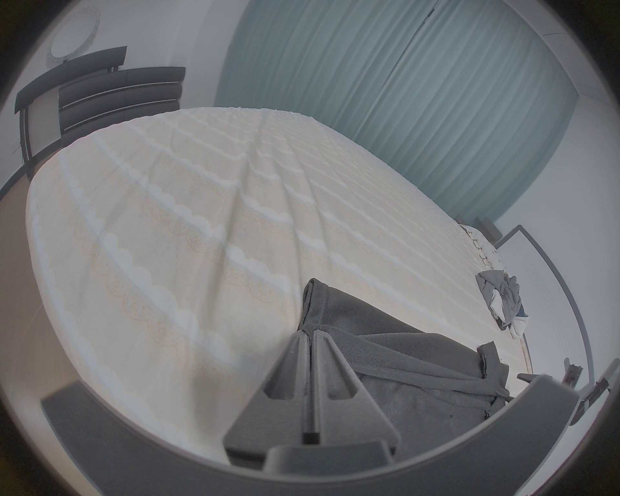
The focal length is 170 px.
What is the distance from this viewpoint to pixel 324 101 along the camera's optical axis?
1.178 m

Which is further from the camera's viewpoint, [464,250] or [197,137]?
[464,250]

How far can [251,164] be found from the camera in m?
0.253

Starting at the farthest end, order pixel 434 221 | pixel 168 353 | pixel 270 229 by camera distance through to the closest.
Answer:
pixel 434 221 → pixel 270 229 → pixel 168 353

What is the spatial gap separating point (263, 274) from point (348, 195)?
26.9 centimetres

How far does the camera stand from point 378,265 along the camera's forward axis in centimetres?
23.9

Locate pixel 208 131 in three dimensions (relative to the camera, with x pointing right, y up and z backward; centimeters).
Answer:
(-21.1, 24.3, -27.4)

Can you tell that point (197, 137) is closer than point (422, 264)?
Yes

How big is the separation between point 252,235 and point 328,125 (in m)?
1.591

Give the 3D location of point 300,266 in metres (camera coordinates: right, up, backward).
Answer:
(-0.010, -0.020, -0.175)

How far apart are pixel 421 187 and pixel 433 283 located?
1464 millimetres

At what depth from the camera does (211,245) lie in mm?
141

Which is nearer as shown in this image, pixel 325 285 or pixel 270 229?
pixel 325 285

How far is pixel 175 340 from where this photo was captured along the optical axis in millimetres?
87

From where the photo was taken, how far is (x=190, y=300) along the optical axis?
108mm

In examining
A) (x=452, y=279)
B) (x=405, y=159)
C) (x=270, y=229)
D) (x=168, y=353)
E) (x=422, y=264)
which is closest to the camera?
(x=168, y=353)

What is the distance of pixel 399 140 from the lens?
1.180 meters

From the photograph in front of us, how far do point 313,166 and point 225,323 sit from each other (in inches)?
14.44

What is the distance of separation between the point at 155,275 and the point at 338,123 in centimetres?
166.2

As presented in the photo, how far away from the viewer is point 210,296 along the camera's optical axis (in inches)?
4.61

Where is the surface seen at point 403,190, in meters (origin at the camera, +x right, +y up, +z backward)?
(0.447, 0.272, -0.706)

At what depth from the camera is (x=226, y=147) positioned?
10.18 inches

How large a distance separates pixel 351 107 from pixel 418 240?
141.1cm
